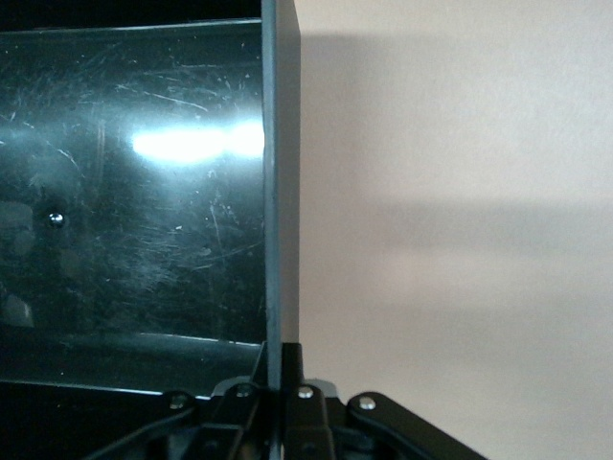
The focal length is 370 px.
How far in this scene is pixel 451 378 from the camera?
0.832 feet

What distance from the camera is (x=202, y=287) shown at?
0.732 feet

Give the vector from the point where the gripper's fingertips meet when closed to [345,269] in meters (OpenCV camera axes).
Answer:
(0.035, -0.035, 0.079)

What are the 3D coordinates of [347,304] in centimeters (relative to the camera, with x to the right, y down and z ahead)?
(2.5, 4.8, 24.7)

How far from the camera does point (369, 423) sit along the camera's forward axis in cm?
10.2

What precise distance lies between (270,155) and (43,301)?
0.700 ft

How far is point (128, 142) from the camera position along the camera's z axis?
8.47 inches

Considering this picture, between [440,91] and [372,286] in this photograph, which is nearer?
[440,91]

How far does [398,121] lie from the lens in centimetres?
22.2

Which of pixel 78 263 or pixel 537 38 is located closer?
pixel 537 38

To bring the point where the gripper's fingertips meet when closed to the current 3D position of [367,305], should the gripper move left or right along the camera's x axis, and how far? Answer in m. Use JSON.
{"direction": "right", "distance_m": 0.050}

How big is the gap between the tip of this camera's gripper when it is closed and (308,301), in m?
0.09

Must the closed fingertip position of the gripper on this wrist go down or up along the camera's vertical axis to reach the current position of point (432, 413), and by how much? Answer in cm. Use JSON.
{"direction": "down", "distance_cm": 6.9}

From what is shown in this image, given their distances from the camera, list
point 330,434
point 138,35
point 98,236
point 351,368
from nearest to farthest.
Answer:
point 330,434 < point 138,35 < point 98,236 < point 351,368

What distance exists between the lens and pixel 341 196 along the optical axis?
0.765 feet

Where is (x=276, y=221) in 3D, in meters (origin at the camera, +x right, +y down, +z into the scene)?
(-0.011, -0.003, 0.120)

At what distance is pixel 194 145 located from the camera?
0.691ft

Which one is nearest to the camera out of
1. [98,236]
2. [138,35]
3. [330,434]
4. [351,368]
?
[330,434]

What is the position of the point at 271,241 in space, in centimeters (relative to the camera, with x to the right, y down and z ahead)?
(-1.2, 0.3, 12.2)

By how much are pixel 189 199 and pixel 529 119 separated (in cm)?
20.6

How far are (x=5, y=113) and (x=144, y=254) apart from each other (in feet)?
0.39

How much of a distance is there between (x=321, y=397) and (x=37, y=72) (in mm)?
239

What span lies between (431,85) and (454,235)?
9.2 centimetres

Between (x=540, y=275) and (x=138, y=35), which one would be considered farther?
(x=540, y=275)

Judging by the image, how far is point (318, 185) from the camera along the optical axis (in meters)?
0.23

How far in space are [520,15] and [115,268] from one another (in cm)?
28.0

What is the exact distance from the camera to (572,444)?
0.847 feet
